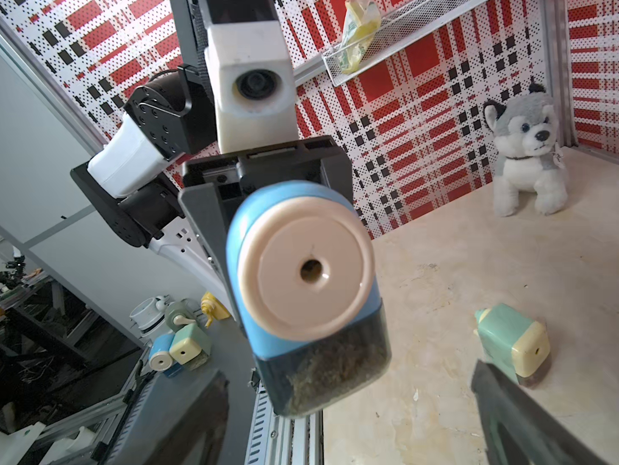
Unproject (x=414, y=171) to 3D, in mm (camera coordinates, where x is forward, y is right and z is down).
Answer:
(739, 287, -154)

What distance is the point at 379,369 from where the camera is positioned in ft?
0.388

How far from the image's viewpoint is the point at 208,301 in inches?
32.57

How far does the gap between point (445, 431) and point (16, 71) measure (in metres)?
0.976

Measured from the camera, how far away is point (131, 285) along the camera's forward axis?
95.6 cm

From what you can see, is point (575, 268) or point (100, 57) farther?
point (100, 57)

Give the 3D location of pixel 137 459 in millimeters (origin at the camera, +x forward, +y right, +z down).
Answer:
(71, -38, 48)

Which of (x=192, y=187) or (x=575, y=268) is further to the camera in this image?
(x=575, y=268)

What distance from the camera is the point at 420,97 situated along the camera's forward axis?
0.653 meters

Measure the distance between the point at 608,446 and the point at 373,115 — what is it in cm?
65.1

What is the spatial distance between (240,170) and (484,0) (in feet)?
2.107

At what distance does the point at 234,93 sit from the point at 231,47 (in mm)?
17

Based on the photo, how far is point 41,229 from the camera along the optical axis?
2.848ft

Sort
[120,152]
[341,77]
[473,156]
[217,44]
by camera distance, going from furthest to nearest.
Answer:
1. [473,156]
2. [341,77]
3. [120,152]
4. [217,44]

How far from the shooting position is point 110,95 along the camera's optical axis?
2.190 feet

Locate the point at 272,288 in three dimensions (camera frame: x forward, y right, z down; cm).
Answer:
(9.9, -1.2, 1.7)

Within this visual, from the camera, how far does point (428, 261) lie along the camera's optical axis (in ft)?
1.987

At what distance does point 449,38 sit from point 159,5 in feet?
1.962

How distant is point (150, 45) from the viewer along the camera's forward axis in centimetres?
61.9

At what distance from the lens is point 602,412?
11.17 inches

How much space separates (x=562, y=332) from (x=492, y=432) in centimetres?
42.8

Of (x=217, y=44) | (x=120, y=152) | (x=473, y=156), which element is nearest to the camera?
(x=217, y=44)

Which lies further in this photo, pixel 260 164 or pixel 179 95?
pixel 179 95
